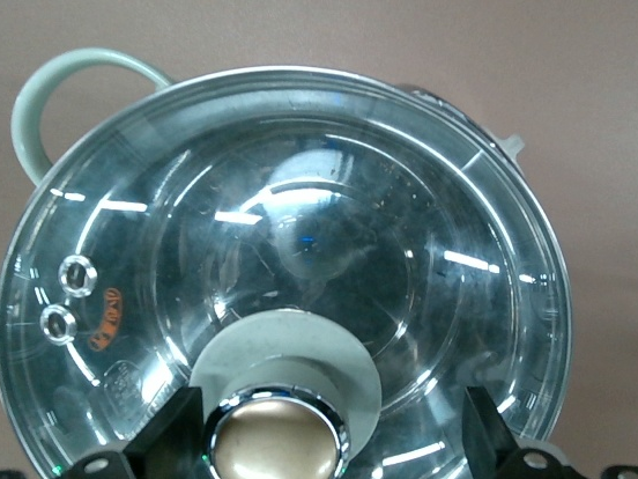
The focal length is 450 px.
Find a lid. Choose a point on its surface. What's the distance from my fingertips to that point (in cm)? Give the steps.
Where the fingertips would meet: at (333, 396), depth ≈ 16.4 cm
Lid: at (326, 193), depth ≈ 18.6 cm
Forward = object depth - fingertip depth = 18.6 - 16.4 = 2.2 cm
Right of the fingertips ≈ -0.4 cm
Down from the fingertips ≈ -7.6 cm
Total distance = √(forward² + right² + down²) = √(2.2² + (-0.4)² + (-7.6)²) = 7.9 cm
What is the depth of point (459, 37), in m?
0.293
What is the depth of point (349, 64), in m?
0.292
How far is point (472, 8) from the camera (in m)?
0.289
